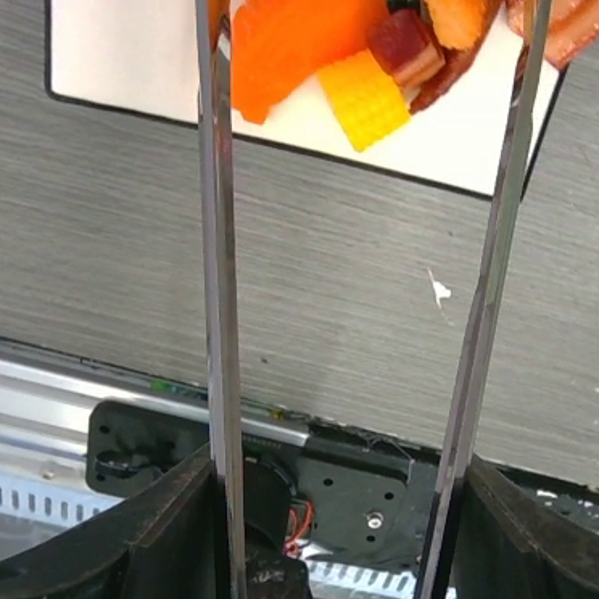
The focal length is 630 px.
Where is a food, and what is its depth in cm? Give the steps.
Position in the image: (366, 99)
Edges: (343, 60), (386, 134)
Span in the image = sqrt((386 - 343)**2 + (134 - 60)**2) = 86 px
True span ~ 3.2 cm
Distance = focal length * true span / span in the image = 630 * 3.2 / 86 = 23.4 cm
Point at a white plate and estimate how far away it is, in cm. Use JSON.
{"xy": [123, 50], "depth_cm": 25.8}
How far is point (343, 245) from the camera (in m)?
0.32
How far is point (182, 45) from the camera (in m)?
0.26
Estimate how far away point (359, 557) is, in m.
0.44
